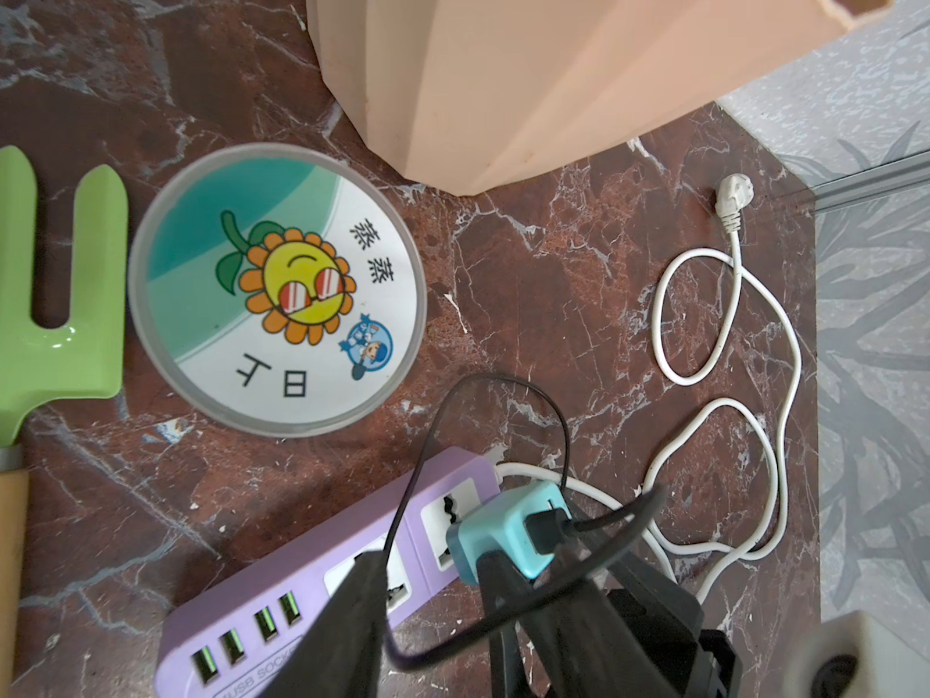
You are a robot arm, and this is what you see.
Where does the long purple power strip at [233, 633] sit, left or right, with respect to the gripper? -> left
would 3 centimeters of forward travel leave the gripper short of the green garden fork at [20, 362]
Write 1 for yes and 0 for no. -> 1
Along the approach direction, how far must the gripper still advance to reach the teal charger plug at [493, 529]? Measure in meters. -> 0.050 meters
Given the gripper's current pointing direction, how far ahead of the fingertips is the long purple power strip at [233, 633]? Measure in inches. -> 1.1 inches
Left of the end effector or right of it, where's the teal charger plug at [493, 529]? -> right
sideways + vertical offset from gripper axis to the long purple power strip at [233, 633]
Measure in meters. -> left 0.091 meters, down 0.075 meters
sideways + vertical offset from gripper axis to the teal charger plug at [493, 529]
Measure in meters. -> right 0.011 meters, down 0.048 meters
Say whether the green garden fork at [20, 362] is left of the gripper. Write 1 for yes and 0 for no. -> 1
